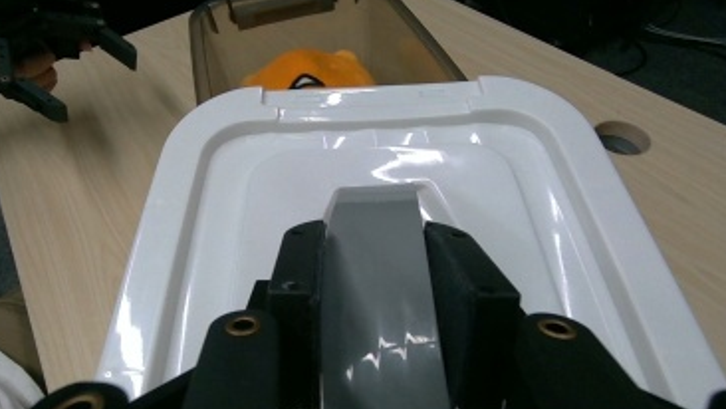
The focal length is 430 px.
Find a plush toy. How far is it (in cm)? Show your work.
Pixel: (306, 68)
Opposite edges: (260, 69), (365, 69)
Size in pixels = 365 − 260 = 105 px
Physical size ≈ 8.8 cm
Distance = focal length × physical size / size in pixels = 430 × 8.8 / 105 = 36.0 cm
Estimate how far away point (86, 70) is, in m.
0.565
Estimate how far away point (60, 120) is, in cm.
36.3
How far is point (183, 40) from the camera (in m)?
0.592
